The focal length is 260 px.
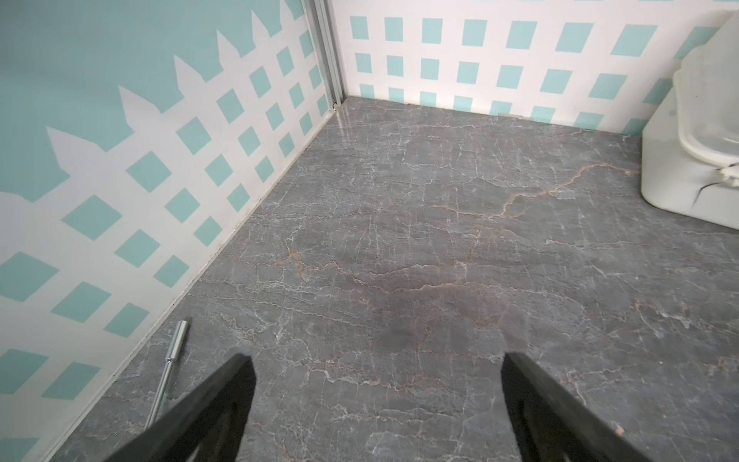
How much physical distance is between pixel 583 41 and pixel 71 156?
565 millimetres

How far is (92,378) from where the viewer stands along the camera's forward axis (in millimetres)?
269

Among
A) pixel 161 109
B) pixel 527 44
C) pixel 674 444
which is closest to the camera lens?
pixel 674 444

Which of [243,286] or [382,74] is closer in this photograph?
[243,286]

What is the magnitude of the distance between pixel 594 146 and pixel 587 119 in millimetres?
77

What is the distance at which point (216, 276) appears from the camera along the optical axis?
296mm

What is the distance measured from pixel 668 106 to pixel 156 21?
1.802 feet

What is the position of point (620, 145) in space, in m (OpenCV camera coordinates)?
(0.317, -0.095, 0.329)

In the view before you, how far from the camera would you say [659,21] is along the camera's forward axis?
29.1cm

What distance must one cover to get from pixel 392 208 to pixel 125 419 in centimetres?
31.1

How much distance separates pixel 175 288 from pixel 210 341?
12.1cm

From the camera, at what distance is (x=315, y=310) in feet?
0.831

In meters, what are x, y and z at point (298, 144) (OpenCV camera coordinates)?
(-0.132, -0.137, 0.467)

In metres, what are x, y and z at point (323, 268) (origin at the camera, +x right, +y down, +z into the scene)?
(-0.053, 0.044, 0.279)

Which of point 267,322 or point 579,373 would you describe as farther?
point 267,322

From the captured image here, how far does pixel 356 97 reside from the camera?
478 mm

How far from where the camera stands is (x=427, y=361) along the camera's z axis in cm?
21.5

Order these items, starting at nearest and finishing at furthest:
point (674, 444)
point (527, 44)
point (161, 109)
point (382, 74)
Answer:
point (674, 444) < point (161, 109) < point (527, 44) < point (382, 74)

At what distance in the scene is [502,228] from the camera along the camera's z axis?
27.9 centimetres

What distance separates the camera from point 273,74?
0.394m

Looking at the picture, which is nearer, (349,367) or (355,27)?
(349,367)

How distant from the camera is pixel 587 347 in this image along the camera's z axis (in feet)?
0.679

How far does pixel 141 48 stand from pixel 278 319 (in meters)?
0.278
